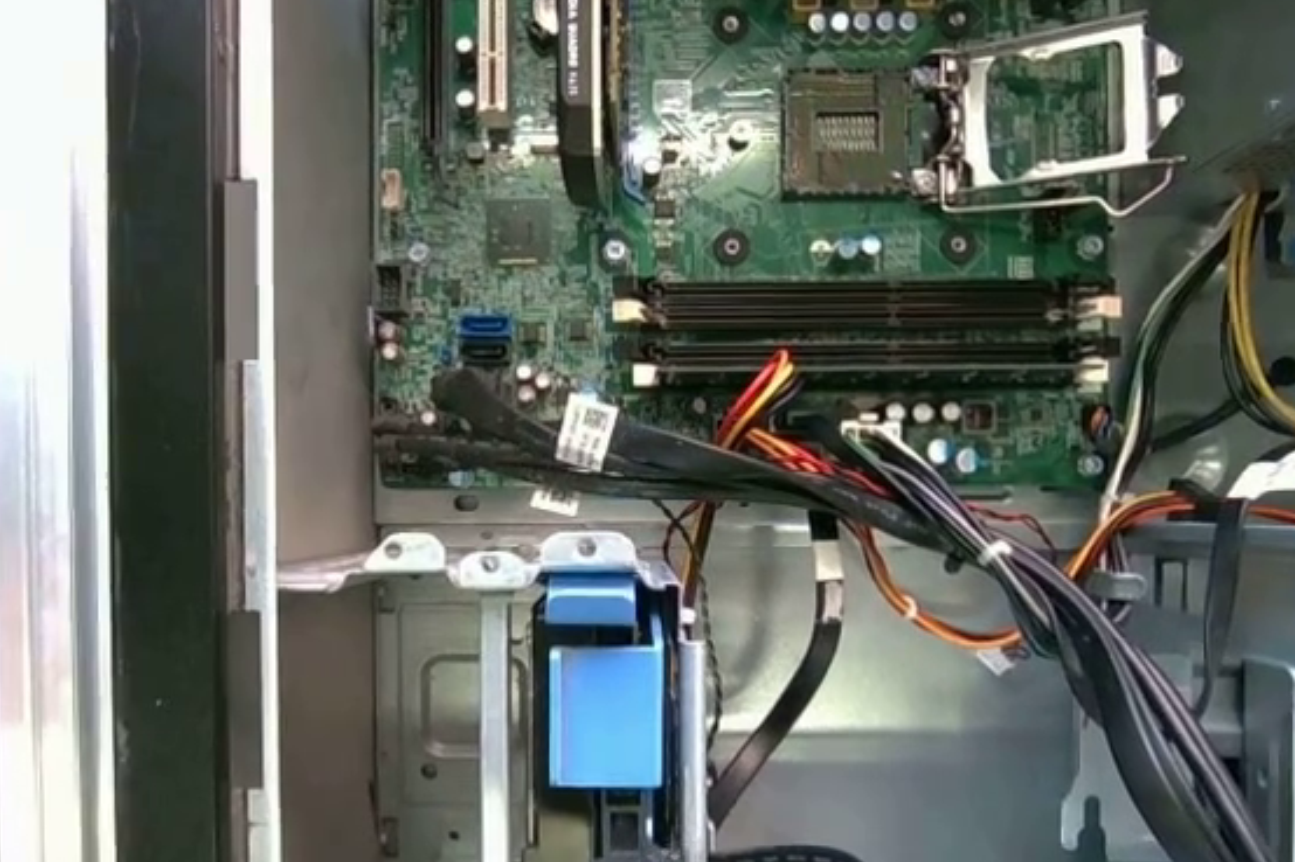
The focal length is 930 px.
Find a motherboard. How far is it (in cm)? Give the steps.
Position in the image: (667, 169)
Edges: (375, 218), (1106, 218)
Size in the image = 1106 - 375 = 731 px
Physical size ~ 24.4 cm
Depth = focal length * physical size / size in the image = 930 * 24.4 / 731 = 31.0 cm
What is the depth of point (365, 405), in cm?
30.6
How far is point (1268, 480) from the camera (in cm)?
23.1
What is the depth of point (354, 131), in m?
0.294
